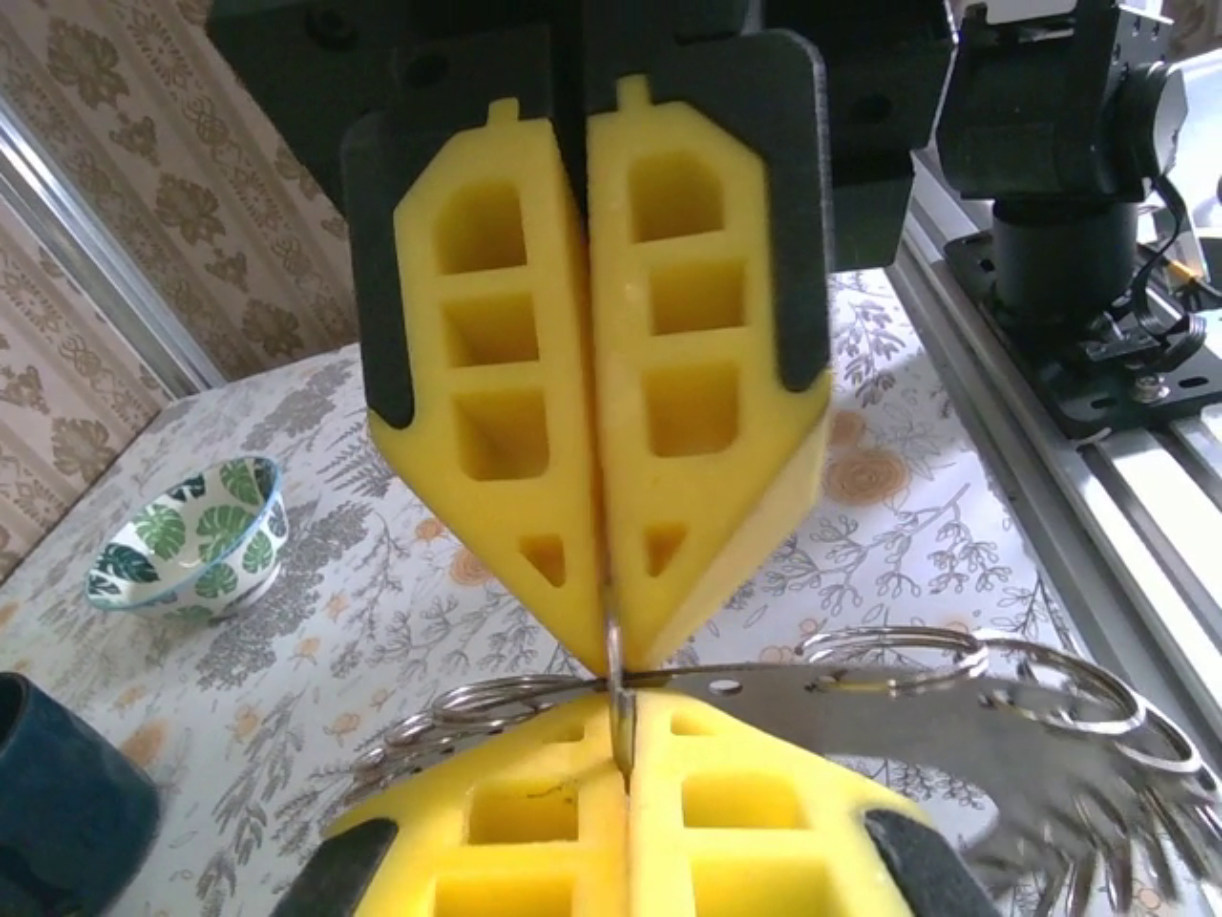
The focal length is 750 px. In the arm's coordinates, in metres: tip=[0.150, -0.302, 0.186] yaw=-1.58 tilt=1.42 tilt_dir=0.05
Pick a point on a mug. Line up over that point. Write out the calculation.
Mug: pixel (79, 807)
Spot straight below the gripper: (631, 732)
Offset right in the image ≈ -0.283 m
Offset up in the image ≈ 0.108 m (measured parallel to the ground, though from here the point appears below the landing spot)
Image right, in the arm's axes = (cos(yaw), sin(yaw)) = (cos(-1.58), sin(-1.58)) = (-0.009, -1.000)
Image up, in the arm's axes = (-sin(yaw), cos(yaw)) = (1.000, -0.009)
Move = offset right × image right + offset up × image up = -0.283 × (-0.009, -1.000) + 0.108 × (1.000, -0.009) = (0.111, 0.282) m
Target = tip + move = (0.150, -0.302) + (0.111, 0.282) = (0.261, -0.020) m
Distance to move = √(0.111² + 0.282²) = 0.303 m
Lined up to begin with (within 0.02 m)? 0.303 ≥ 0.02, so no
